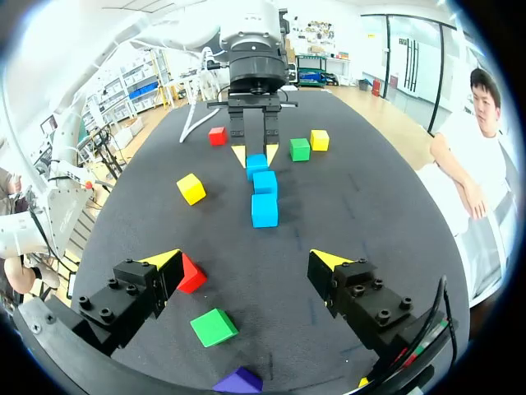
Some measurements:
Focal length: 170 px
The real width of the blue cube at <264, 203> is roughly 1.2 inches.
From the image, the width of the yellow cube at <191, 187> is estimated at 1.3 inches.
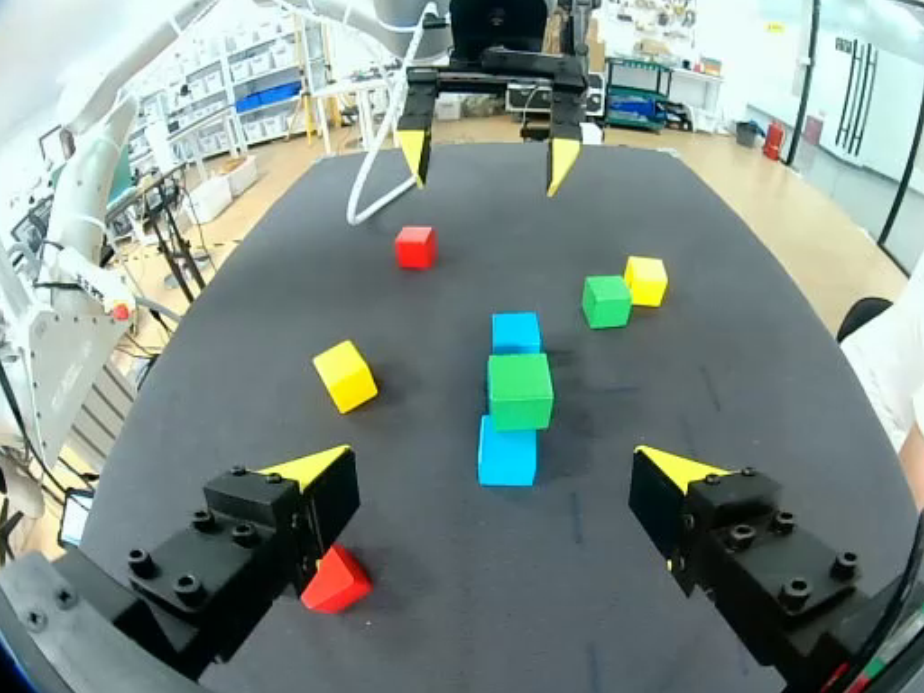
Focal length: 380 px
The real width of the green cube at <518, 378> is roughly 1.2 inches.
